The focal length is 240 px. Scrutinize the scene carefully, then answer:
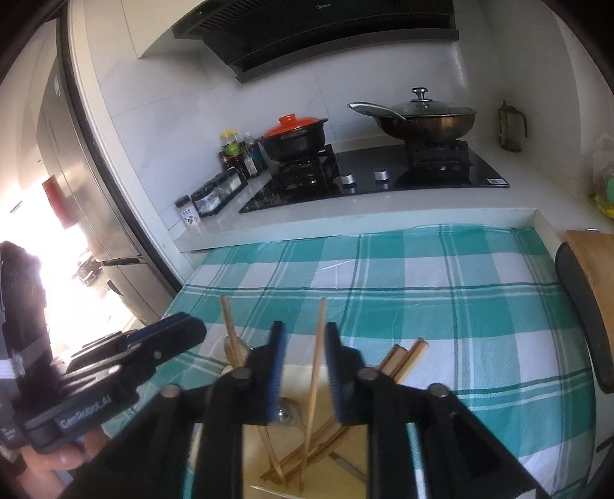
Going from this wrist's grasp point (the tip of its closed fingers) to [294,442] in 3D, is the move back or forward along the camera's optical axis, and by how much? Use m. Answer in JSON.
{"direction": "forward", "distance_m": 0.098}

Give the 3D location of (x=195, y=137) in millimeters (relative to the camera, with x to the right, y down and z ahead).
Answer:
(-439, -521, 785)

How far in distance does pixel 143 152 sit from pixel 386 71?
0.918 m

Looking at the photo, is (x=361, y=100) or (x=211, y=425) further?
(x=361, y=100)

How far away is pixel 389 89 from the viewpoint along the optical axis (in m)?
0.675

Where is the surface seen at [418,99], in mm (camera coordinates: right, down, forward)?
(327, -474, 489)

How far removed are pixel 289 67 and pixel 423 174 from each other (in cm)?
70.6

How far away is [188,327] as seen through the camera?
12.8 cm

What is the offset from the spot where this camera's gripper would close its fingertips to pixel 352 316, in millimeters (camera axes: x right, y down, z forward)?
(74, 42, 223)

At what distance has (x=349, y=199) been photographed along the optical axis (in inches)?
21.10

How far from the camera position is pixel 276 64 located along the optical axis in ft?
2.144

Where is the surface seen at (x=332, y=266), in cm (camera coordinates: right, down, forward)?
(5.7, 0.2, 45.6)

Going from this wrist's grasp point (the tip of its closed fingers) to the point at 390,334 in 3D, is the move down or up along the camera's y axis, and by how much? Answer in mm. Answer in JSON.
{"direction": "down", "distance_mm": 60}

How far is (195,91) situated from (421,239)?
41.17 inches

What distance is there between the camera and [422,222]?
1.410 ft

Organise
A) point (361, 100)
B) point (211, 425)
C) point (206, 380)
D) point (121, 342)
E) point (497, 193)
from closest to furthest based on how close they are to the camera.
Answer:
point (211, 425) → point (121, 342) → point (206, 380) → point (497, 193) → point (361, 100)

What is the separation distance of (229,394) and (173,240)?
2.593 feet

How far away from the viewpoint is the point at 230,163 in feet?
3.016

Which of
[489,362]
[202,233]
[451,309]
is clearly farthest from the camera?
[202,233]

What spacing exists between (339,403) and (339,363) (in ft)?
0.061

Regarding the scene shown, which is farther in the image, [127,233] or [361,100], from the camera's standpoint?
[361,100]

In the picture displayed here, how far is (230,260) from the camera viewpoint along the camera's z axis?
1.959 feet

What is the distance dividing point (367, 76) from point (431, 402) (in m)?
1.002

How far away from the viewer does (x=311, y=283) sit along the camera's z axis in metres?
0.437

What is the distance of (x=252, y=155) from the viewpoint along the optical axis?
944mm

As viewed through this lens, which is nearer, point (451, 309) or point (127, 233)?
point (451, 309)

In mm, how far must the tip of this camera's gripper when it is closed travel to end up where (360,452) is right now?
194
